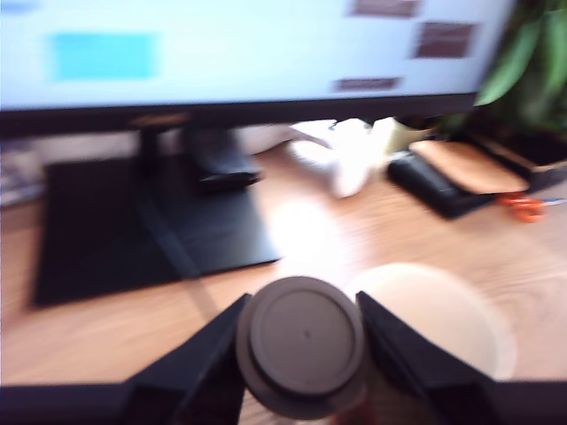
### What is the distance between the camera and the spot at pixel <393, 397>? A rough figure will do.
I'd estimate 9cm.

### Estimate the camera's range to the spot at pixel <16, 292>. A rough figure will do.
30cm, roughly.

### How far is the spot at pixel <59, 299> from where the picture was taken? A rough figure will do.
29cm or so.

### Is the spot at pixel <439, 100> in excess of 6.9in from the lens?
Yes

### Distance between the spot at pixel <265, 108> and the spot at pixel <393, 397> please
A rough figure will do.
They're about 24cm apart.

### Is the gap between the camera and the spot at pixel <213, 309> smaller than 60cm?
Yes

